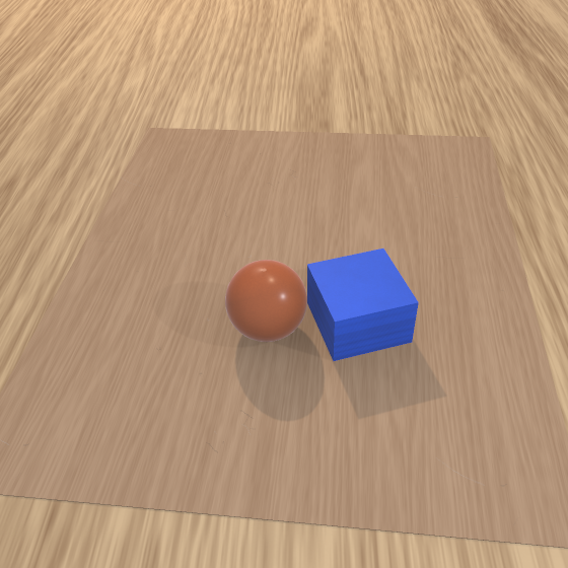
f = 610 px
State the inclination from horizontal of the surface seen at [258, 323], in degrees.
roughly 78°
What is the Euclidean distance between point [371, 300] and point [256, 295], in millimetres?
roughly 58 millimetres
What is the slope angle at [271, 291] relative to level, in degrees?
roughly 35°
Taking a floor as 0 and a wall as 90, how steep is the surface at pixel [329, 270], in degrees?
roughly 0°
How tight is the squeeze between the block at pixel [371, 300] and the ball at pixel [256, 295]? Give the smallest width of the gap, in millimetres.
roughly 5 millimetres
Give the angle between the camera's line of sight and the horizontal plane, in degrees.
roughly 43°
